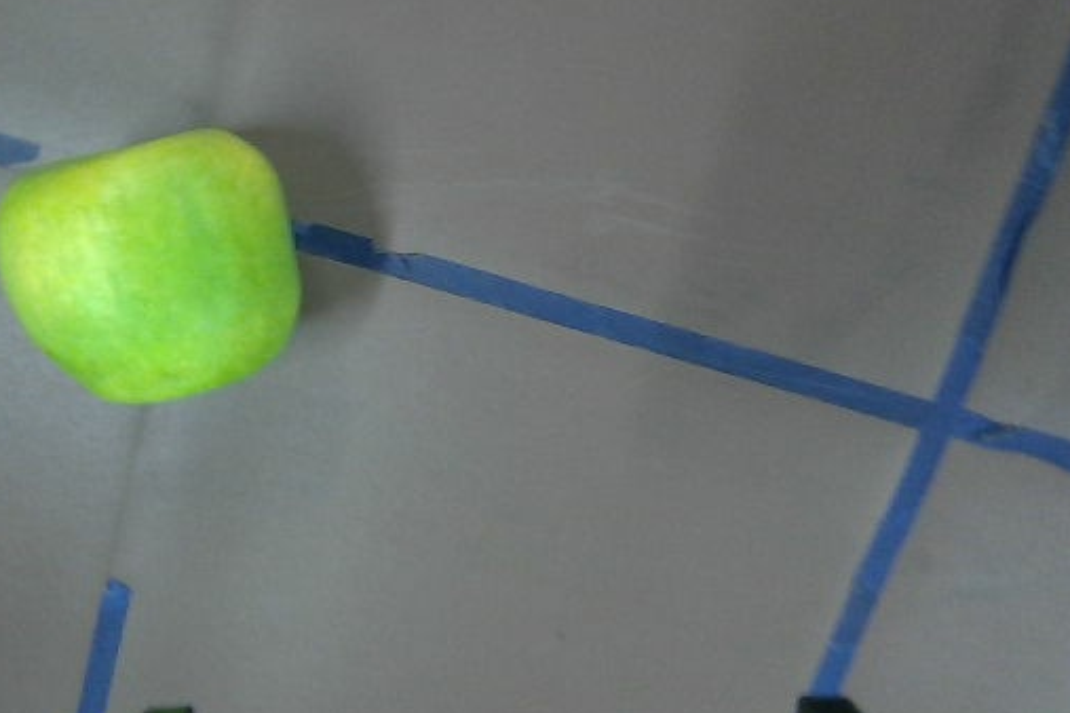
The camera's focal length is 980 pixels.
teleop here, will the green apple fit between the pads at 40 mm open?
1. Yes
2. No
2
